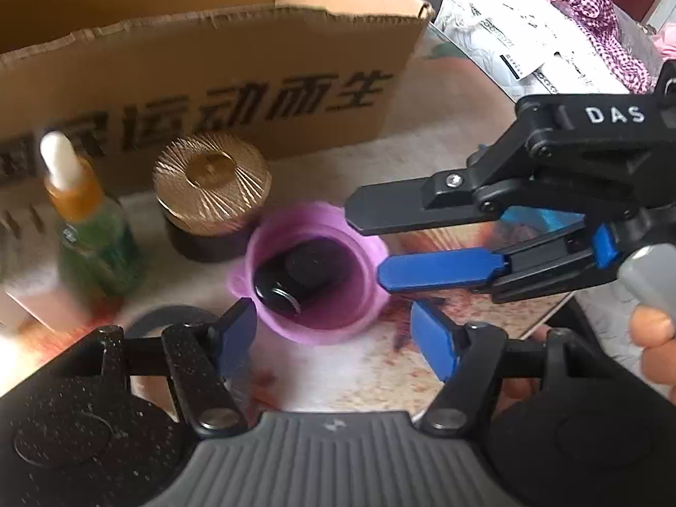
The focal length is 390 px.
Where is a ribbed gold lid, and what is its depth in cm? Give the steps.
Location: (211, 181)
Edge pixels: (157, 197), (268, 170)
Size in pixels = sqrt((268 - 157)^2 + (197 - 170)^2) = 114 px
Actual size: about 5.7 cm
Depth = focal length * actual size / size in pixels = 390 * 5.7 / 114 = 19.5 cm
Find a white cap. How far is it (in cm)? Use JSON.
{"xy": [61, 160], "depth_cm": 11.0}
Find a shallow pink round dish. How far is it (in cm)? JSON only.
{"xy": [285, 230], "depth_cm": 20.0}
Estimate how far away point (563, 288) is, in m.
0.164
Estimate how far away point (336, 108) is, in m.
0.237
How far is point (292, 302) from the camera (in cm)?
17.1
